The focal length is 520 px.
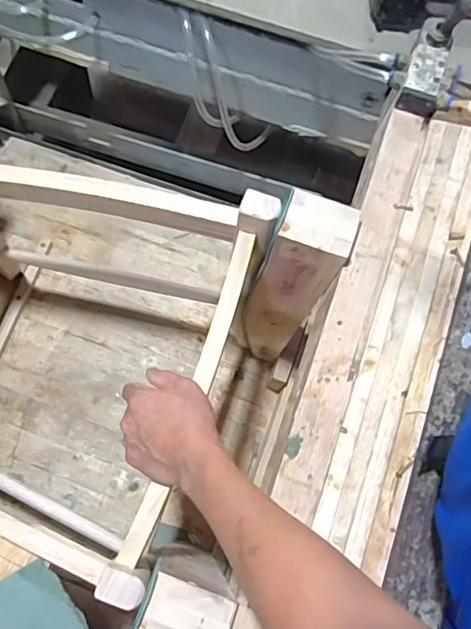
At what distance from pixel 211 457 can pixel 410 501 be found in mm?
220

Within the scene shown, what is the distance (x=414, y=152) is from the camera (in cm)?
66.9

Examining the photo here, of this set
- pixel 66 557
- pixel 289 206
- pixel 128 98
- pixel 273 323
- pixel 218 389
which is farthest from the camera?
pixel 128 98

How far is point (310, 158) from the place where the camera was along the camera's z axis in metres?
1.40

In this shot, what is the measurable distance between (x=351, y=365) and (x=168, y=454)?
217 millimetres

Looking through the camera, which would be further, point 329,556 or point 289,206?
point 289,206

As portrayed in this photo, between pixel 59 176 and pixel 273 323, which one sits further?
pixel 273 323

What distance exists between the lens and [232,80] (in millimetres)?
856

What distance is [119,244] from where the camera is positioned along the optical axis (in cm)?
107.8

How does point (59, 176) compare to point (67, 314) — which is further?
point (67, 314)

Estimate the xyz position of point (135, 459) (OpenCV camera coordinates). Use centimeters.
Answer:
(-10.2, 14.9, 51.2)

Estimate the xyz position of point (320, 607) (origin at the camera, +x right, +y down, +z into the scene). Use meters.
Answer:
(0.054, 0.186, 0.317)

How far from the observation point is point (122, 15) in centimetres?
82.5

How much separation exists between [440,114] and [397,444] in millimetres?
398

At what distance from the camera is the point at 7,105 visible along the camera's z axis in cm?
111.6

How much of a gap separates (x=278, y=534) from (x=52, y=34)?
0.87 m

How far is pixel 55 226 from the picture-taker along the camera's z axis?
3.511 feet

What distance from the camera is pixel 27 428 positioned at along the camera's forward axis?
93.3 cm

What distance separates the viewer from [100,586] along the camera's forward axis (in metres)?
0.45

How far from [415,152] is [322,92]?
224 mm

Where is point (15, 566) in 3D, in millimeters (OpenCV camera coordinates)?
(-227, 261, 494)

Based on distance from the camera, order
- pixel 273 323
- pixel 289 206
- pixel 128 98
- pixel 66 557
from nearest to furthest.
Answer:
pixel 66 557
pixel 289 206
pixel 273 323
pixel 128 98

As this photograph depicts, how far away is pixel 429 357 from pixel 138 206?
14.92 inches
